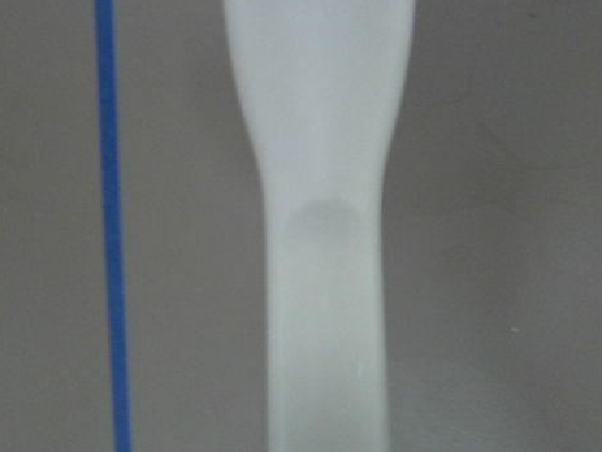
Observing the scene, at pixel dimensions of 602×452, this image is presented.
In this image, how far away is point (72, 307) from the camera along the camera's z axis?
32.6 cm

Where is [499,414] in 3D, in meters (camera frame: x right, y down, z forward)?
(0.093, 0.089, 0.294)

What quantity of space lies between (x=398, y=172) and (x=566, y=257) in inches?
3.23

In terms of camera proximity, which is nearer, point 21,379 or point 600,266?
point 600,266

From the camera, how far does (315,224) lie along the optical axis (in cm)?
15.6

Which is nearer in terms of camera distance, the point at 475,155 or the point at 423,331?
the point at 475,155

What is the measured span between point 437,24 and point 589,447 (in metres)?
0.20

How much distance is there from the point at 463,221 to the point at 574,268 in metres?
0.05

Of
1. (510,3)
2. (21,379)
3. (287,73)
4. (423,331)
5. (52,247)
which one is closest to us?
(287,73)

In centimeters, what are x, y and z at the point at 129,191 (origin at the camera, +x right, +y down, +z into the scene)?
(-8.8, -1.8, 30.5)

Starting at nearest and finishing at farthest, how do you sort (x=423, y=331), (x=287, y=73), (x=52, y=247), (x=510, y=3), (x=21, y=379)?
1. (x=287, y=73)
2. (x=510, y=3)
3. (x=423, y=331)
4. (x=52, y=247)
5. (x=21, y=379)

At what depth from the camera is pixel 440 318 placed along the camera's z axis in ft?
0.95

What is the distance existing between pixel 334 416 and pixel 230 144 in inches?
6.87

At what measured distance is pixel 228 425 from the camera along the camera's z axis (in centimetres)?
32.3

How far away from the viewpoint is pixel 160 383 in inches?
12.80

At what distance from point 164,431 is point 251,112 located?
9.03 inches

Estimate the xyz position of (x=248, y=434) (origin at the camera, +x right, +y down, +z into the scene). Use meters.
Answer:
(-0.027, 0.109, 0.321)

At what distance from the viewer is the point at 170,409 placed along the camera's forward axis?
327mm

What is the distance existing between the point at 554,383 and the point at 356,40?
0.661ft

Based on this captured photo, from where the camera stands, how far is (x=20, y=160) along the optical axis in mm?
312

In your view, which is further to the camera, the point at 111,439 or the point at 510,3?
the point at 111,439

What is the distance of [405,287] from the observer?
0.29m

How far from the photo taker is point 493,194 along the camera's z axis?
274mm
